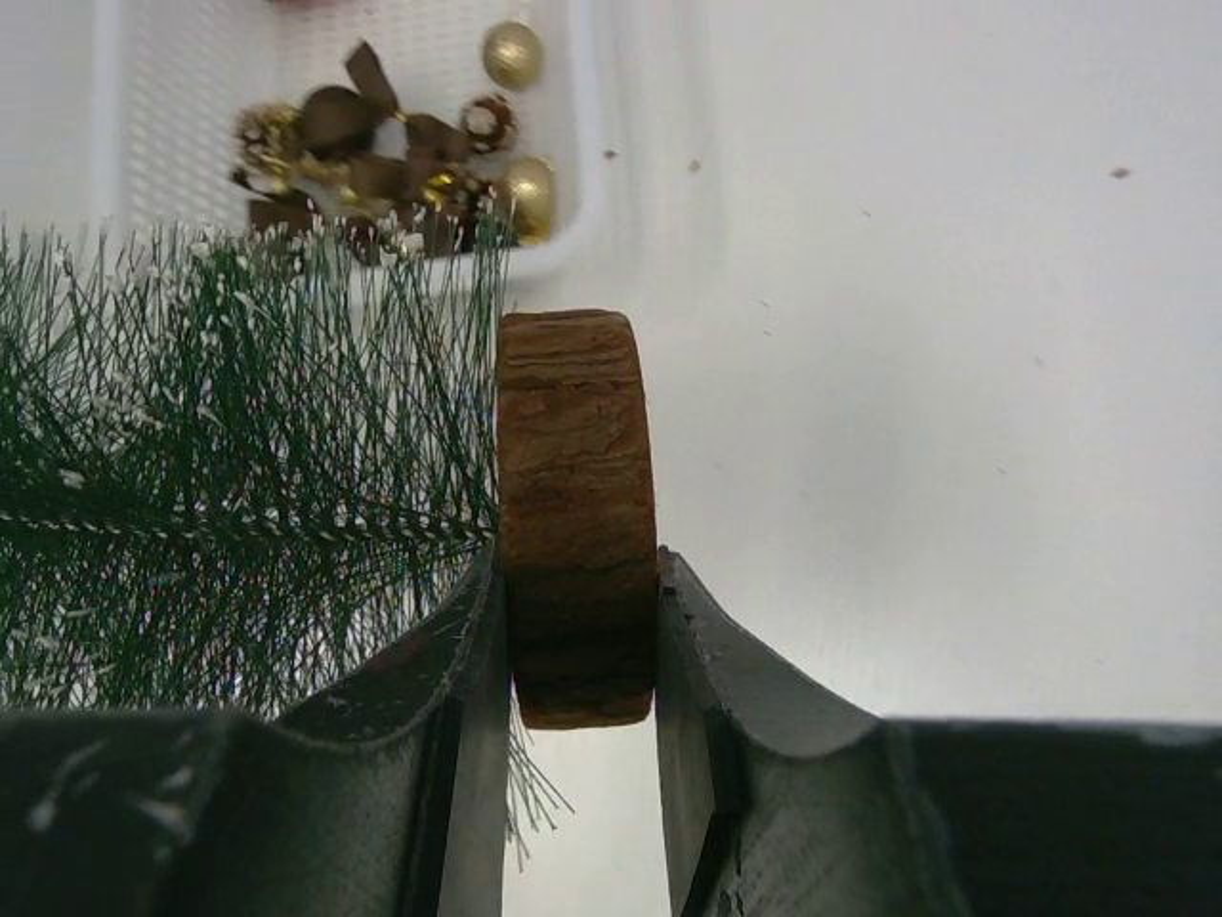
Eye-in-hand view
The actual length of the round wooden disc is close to 0.08 m.
